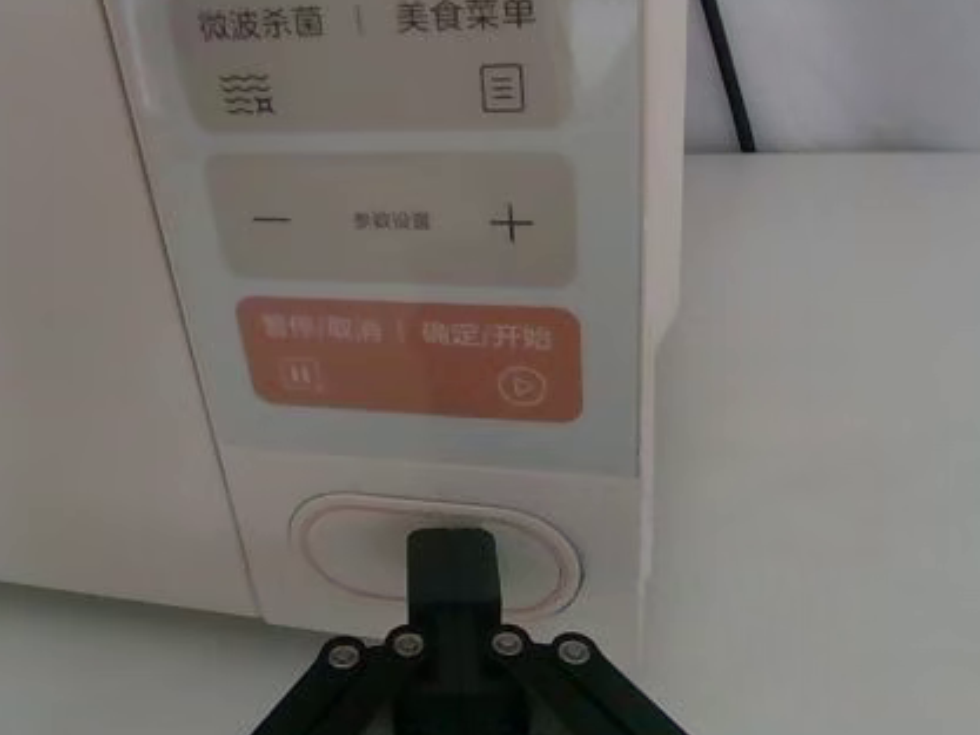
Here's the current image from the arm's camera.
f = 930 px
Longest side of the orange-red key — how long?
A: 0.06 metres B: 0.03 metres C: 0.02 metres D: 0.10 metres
A
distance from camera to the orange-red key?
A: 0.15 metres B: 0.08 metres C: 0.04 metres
A
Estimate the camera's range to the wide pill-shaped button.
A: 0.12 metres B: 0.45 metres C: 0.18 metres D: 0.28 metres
C
